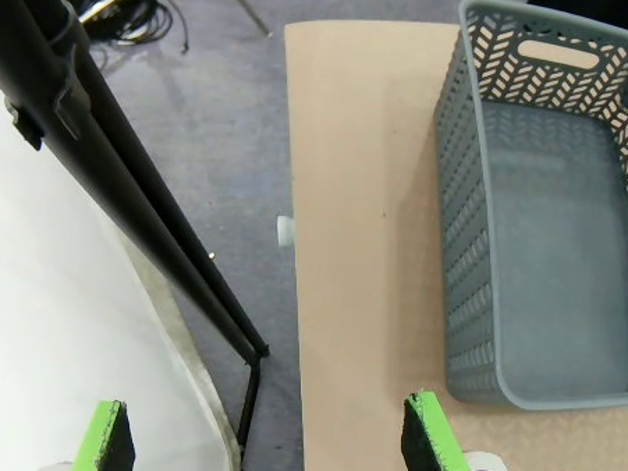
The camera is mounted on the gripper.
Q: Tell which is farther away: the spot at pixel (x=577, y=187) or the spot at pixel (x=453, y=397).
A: I think the spot at pixel (x=577, y=187).
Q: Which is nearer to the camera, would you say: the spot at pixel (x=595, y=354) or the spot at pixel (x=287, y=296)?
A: It's the spot at pixel (x=595, y=354).
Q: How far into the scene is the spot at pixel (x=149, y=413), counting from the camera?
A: The depth is 763 mm.
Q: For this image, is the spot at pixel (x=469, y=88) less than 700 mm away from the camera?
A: Yes.
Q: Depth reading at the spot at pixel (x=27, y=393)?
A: About 428 mm from the camera.
